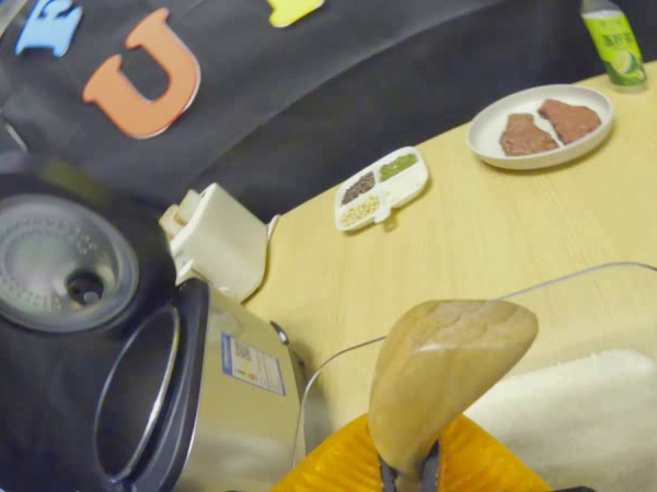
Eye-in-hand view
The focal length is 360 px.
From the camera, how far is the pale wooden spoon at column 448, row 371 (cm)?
Around 7.0 cm.
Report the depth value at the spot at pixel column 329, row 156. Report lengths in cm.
Around 72.2 cm.
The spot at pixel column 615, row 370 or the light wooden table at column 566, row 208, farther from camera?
The light wooden table at column 566, row 208.
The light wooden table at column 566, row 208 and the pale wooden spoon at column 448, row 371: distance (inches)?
Around 12.3 in.
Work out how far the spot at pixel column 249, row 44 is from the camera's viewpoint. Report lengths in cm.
Around 58.4 cm.
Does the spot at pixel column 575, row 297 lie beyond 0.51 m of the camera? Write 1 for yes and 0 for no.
0
